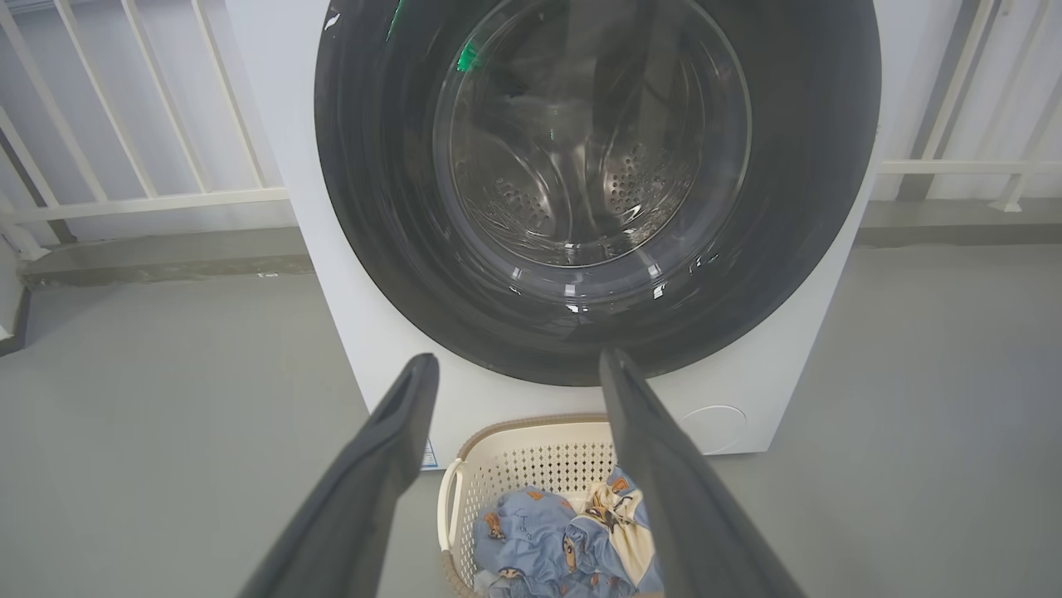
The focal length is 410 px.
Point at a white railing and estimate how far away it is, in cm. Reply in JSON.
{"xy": [208, 193], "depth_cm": 112.7}
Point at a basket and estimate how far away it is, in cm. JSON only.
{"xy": [551, 453], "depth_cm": 56.8}
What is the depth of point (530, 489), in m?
0.57
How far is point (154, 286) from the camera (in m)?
1.22
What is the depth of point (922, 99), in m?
1.15
